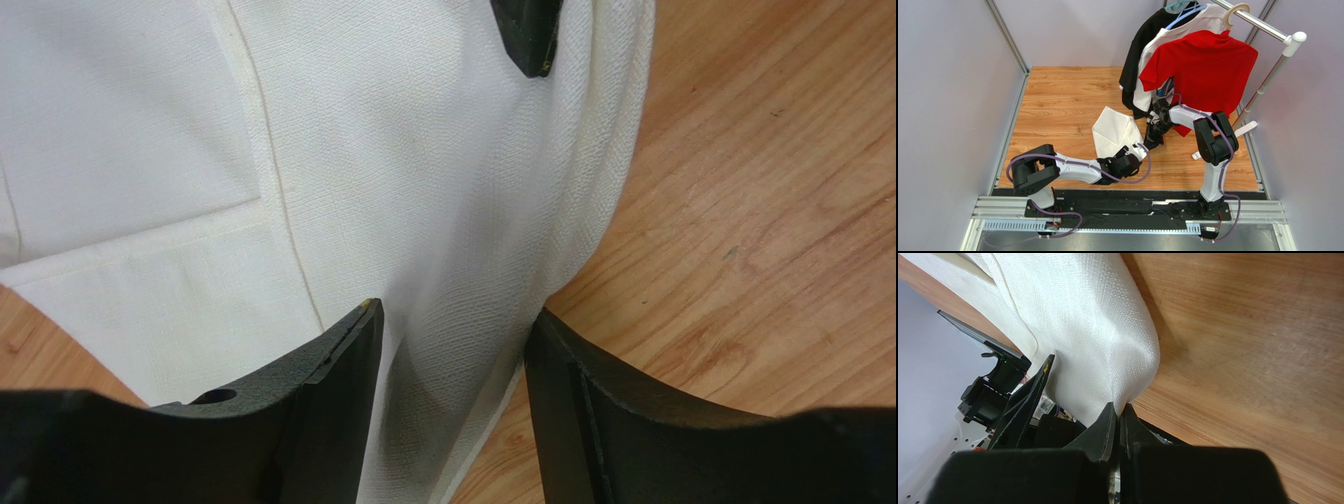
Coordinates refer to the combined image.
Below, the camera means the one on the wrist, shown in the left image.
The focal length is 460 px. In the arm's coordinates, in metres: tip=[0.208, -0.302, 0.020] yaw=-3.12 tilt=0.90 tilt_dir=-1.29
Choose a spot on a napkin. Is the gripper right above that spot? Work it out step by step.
Napkin: at (421, 189)
Going straight down, the gripper lands at: (452, 314)
Error right in the picture ≈ -0.015 m
Error up in the picture ≈ 0.042 m
Picture right, in the arm's axes = (cos(yaw), sin(yaw)) = (cos(-3.12), sin(-3.12)) = (-1.000, -0.022)
Picture up, in the arm's axes = (-sin(yaw), cos(yaw)) = (0.022, -1.000)
Move = error right * picture right + error up * picture up = -0.015 * (-1.000, -0.022) + 0.042 * (0.022, -1.000) = (0.016, -0.042) m
Goal = tip + move = (0.208, -0.302) + (0.016, -0.042) = (0.224, -0.344) m
Distance to move = sqrt(0.016^2 + (-0.042)^2) = 0.045 m
Lined up (within 0.02 m)? 0.045 >= 0.02, so no
